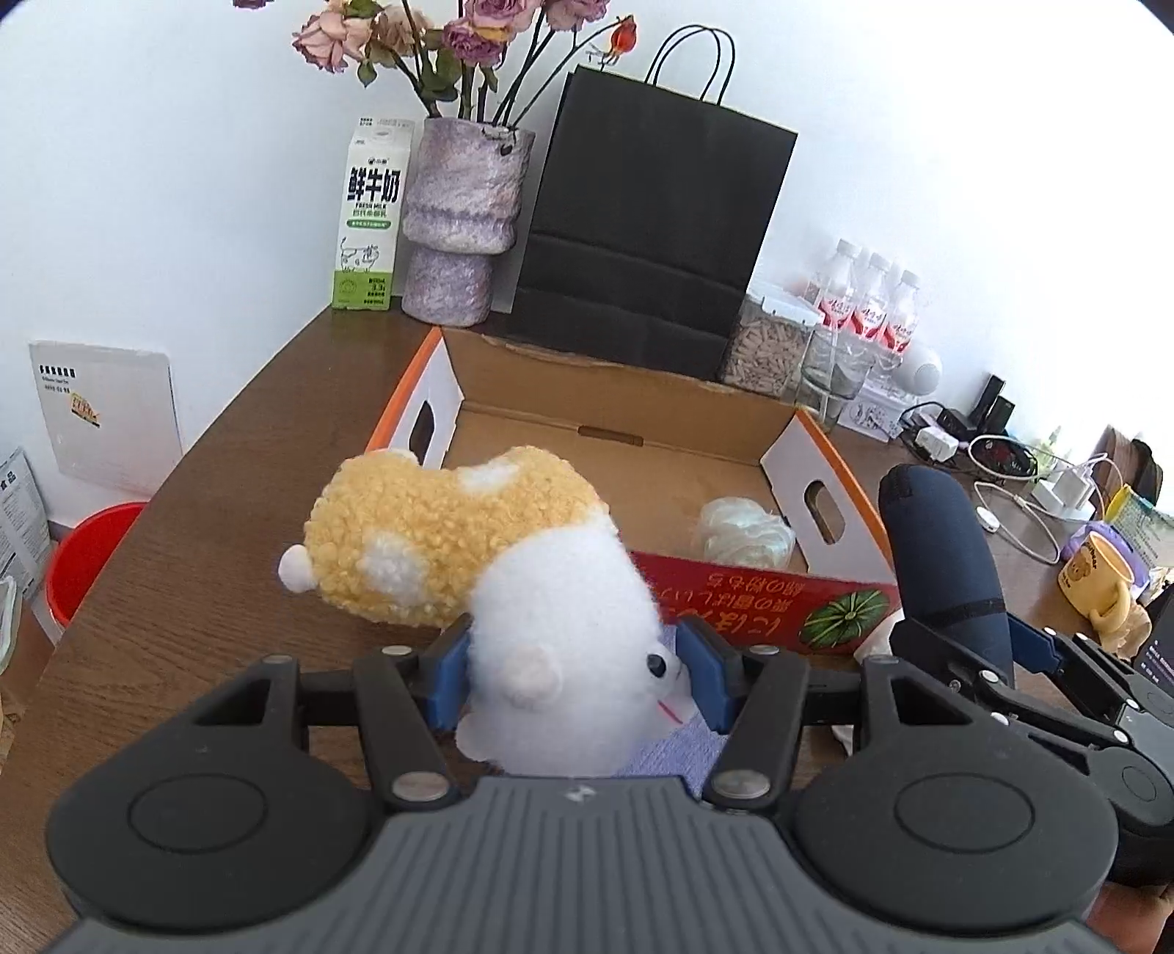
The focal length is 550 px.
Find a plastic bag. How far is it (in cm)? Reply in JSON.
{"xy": [735, 531], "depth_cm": 32.7}
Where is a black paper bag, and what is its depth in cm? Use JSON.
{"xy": [658, 190], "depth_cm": 52.7}
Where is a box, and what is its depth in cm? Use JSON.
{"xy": [381, 147], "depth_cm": 49.1}
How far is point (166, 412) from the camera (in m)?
0.764
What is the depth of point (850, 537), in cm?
36.5
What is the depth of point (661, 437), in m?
0.488
